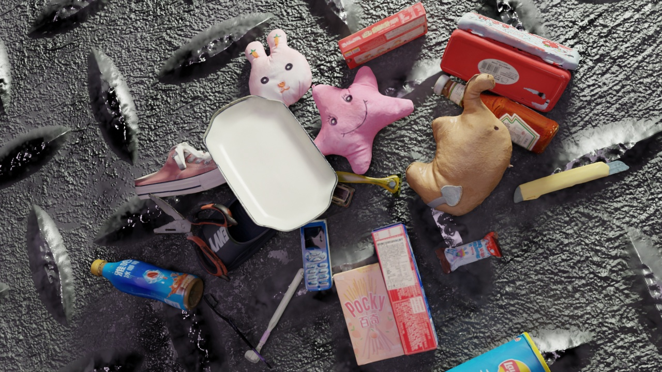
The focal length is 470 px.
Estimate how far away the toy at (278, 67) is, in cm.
87.9
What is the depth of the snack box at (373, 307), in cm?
80.9
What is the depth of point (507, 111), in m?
0.75
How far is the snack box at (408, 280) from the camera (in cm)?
78.5
